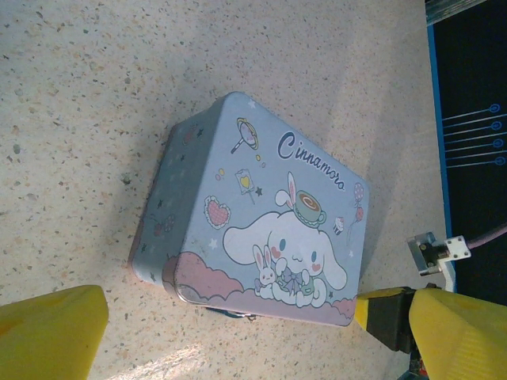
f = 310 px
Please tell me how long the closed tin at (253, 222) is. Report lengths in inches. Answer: About 7.3 inches.
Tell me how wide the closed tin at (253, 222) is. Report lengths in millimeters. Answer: Looks like 129 millimeters.
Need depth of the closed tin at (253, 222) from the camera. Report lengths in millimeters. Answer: Around 192 millimeters.
